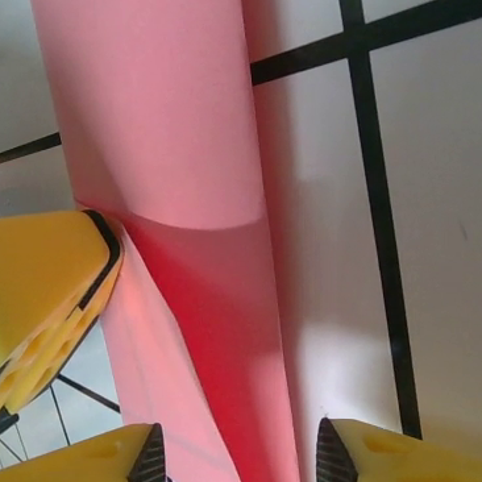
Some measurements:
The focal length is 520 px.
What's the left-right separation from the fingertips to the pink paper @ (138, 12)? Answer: Left: 2.2 cm
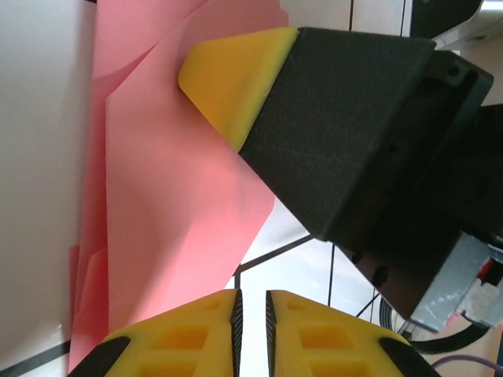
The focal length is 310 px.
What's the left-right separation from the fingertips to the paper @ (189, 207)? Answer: Left: 2.5 cm
